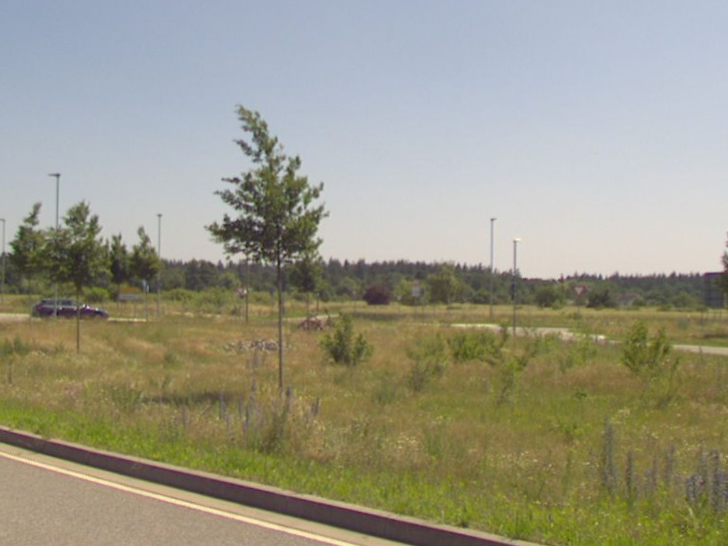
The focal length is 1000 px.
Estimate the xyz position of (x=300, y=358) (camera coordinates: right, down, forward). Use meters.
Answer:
(-2.00, 2.51, 30.49)

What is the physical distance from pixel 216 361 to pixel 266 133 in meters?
12.1

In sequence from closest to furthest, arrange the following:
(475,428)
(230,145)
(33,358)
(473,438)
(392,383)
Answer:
(473,438) < (475,428) < (230,145) < (392,383) < (33,358)

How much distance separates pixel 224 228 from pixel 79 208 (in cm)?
1165

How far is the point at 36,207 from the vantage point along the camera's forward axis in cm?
4068

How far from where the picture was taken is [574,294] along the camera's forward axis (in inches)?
2565

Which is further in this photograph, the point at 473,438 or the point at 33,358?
the point at 33,358

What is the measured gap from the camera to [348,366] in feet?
88.1

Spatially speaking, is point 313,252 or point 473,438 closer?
point 473,438

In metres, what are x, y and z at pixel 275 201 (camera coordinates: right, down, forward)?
(-1.70, -1.31, 18.86)

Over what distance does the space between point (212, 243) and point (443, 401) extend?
533 centimetres

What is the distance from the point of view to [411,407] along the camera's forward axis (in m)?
18.3

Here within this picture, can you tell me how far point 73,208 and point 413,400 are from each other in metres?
14.2

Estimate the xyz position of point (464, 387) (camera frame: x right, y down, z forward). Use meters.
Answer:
(2.06, 2.38, 21.81)

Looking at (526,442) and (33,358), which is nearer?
(526,442)

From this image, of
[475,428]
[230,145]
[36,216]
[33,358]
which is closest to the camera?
[475,428]

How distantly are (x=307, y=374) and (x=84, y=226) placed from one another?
29.1 feet

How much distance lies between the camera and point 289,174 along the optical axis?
19.4 meters

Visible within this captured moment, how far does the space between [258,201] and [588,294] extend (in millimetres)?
48750

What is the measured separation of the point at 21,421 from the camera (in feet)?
40.7

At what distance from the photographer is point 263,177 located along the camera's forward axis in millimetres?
18692

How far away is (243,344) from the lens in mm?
36418

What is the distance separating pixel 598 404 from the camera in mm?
19282
